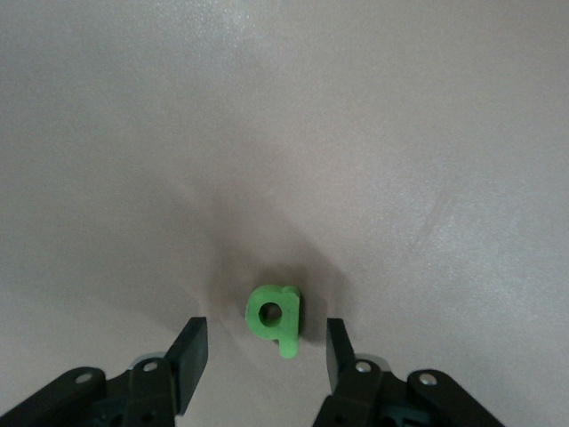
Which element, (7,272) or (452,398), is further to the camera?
(7,272)

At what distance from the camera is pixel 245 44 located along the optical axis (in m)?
0.138

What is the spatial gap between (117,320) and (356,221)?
0.120 metres

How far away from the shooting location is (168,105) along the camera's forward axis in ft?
0.468

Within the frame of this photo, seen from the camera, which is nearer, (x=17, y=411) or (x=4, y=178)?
(x=17, y=411)

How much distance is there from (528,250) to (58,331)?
0.718ft

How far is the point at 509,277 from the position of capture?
153 millimetres

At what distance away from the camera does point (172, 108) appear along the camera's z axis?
143 mm

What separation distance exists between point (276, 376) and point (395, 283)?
0.235 ft

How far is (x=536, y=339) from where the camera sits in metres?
0.158

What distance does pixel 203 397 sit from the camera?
0.547ft

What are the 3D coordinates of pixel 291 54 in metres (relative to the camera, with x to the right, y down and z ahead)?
(0.002, -0.065, 0.138)

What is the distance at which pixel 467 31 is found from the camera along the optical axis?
13.5 cm

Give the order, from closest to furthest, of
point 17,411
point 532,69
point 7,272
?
point 17,411, point 532,69, point 7,272

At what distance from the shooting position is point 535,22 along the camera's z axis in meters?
0.134

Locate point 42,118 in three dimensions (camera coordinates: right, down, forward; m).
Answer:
(-0.104, -0.042, 0.145)

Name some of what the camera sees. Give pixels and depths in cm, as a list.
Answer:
- small green lowercase foam letter (275,316): 15.7 cm

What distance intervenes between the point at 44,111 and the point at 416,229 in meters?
0.166
